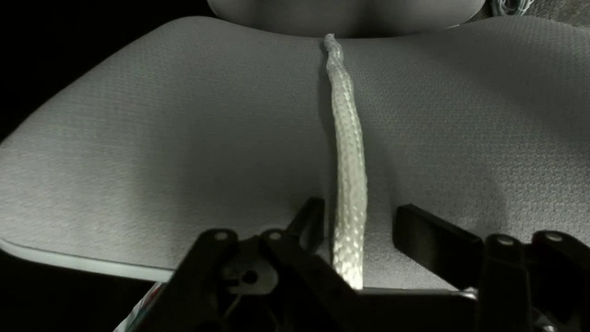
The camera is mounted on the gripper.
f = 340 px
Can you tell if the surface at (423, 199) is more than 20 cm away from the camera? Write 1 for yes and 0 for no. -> 0
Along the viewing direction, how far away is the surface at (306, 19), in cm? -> Its depth is about 60.1 cm.
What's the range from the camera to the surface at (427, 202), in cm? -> It's about 15.6 cm away.
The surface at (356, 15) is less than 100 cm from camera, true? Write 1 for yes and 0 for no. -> 1
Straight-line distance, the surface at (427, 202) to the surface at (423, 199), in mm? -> roughly 2 mm
